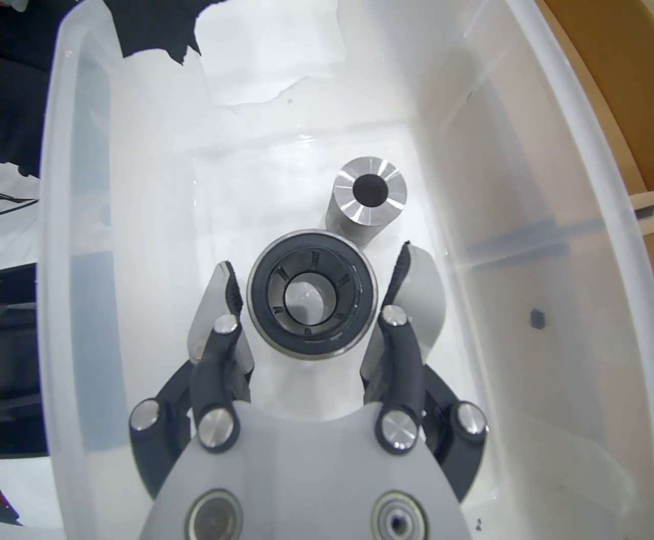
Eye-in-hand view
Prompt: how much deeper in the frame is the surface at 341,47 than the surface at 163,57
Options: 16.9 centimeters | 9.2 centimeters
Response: 9.2 centimeters

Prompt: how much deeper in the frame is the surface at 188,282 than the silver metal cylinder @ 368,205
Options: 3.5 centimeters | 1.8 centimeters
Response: 3.5 centimeters

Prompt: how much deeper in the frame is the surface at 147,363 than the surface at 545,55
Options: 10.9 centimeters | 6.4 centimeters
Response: 6.4 centimeters

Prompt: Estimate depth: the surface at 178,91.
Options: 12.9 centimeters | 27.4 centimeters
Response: 12.9 centimeters

